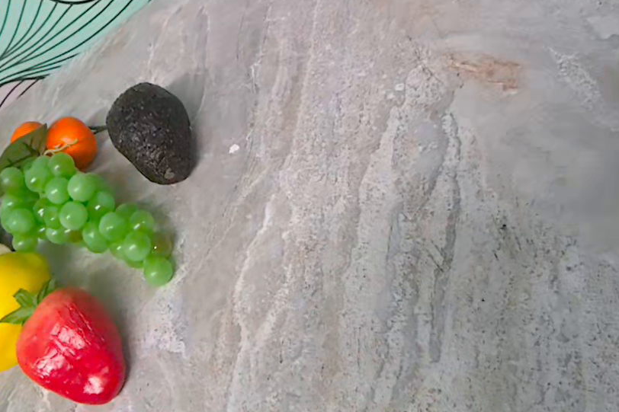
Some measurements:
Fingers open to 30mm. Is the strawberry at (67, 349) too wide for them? Yes.
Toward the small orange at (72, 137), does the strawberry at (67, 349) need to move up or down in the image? up
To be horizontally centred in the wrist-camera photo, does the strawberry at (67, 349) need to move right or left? right
